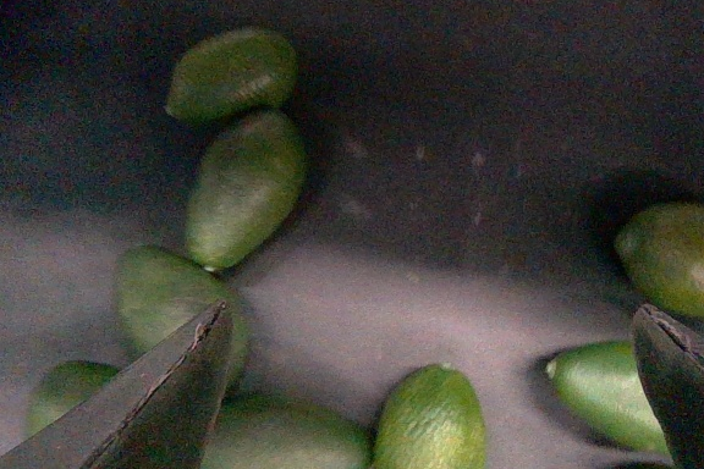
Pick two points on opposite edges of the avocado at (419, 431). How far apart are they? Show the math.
Physical size ≈ 5.6 cm
Edges: (375, 431), (485, 431)
Size in pixels = 485 − 375 = 110 px
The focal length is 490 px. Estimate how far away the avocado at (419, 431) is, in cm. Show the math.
Depth = focal length × physical size ÷ size in pixels = 490 × 5.6 ÷ 110 = 24.9 cm
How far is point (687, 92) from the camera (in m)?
0.348
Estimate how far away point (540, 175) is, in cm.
32.7
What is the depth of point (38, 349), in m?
0.281
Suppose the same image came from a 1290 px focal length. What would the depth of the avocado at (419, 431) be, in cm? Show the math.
Depth = focal length × physical size ÷ size in pixels = 1290 × 5.6 ÷ 110 = 65.7 cm
